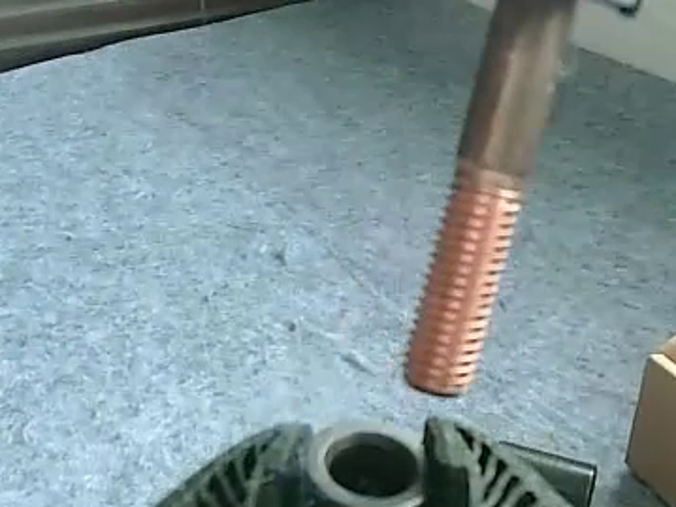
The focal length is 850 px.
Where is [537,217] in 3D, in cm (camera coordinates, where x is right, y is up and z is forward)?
(10.3, 1.9, 43.3)

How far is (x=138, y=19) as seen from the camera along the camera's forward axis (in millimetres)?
684

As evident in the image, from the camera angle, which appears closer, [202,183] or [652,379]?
[652,379]

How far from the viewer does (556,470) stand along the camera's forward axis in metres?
0.271

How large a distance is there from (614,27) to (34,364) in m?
0.444

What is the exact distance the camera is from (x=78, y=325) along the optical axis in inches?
14.87

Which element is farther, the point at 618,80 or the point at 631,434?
the point at 618,80

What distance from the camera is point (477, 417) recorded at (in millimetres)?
316

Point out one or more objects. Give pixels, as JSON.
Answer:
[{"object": "copper bolt", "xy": [479, 242]}]

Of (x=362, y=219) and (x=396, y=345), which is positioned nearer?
(x=396, y=345)

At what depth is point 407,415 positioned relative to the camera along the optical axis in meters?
0.318

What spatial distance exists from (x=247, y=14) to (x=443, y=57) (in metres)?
0.192

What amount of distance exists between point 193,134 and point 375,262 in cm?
18.3

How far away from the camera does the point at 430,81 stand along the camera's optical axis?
58.7cm

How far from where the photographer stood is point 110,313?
383 millimetres

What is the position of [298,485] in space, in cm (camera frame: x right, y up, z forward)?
(-0.5, -3.1, 11.2)

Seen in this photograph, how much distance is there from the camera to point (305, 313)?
0.375 metres

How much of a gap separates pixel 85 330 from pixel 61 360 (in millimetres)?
20
